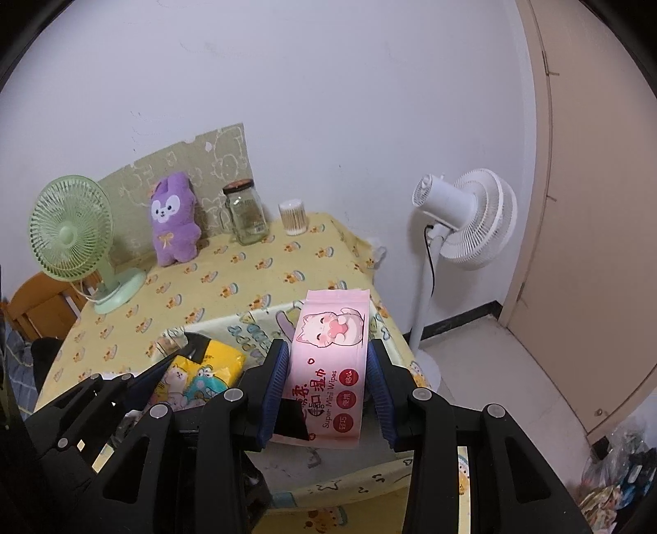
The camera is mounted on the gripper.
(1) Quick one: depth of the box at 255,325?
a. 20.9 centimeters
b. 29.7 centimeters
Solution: a. 20.9 centimeters
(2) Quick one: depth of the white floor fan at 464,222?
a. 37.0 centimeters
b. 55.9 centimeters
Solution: b. 55.9 centimeters
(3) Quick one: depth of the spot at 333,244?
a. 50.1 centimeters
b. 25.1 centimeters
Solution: a. 50.1 centimeters
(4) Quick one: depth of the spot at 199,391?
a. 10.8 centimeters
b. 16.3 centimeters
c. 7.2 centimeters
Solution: a. 10.8 centimeters
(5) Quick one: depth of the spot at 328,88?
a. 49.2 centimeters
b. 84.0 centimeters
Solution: a. 49.2 centimeters
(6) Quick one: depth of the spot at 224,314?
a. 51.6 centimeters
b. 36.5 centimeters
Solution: b. 36.5 centimeters
